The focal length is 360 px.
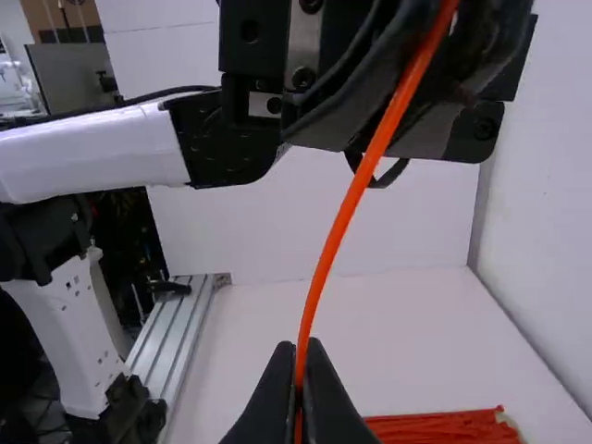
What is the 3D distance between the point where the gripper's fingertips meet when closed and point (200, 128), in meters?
0.165

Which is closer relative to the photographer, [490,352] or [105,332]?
[105,332]

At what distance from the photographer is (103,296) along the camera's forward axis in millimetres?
1213

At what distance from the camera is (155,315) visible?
0.804 meters

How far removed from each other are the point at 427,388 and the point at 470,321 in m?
0.213

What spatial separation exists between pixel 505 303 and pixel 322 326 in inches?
16.62

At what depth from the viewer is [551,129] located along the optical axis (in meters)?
0.625

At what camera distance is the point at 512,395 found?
60.6 cm

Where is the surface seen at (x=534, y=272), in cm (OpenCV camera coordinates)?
(46.7, 9.1, 70.8)

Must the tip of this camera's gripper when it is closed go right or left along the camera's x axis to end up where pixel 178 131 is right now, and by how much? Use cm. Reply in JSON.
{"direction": "left", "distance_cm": 7.4}

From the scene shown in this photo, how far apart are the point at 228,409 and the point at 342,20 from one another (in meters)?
0.658

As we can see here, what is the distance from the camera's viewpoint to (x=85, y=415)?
0.414m

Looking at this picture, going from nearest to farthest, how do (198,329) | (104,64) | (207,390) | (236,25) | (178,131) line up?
1. (236,25)
2. (178,131)
3. (207,390)
4. (198,329)
5. (104,64)

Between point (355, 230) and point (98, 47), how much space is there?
1.463 meters

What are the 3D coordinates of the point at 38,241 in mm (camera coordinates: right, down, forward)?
(-231, 14, 321)

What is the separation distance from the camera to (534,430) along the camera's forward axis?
1.808ft

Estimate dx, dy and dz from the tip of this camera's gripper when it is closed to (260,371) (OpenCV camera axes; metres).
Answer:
(-0.071, 0.242, 0.596)

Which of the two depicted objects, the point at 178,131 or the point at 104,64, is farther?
the point at 104,64

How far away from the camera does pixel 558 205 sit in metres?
0.627

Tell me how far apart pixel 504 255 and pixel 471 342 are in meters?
0.224

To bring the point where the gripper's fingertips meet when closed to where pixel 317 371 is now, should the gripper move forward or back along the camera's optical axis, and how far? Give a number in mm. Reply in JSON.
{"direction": "back", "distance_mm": 22}

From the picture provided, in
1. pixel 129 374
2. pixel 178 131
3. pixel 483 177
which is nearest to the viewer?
pixel 178 131

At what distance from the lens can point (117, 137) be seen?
23.9 centimetres

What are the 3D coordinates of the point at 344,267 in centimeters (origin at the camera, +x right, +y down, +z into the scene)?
(12.1, 10.6, 93.1)

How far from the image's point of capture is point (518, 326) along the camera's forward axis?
30.49 inches

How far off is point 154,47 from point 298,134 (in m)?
0.728

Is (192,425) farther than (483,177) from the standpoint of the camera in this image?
No
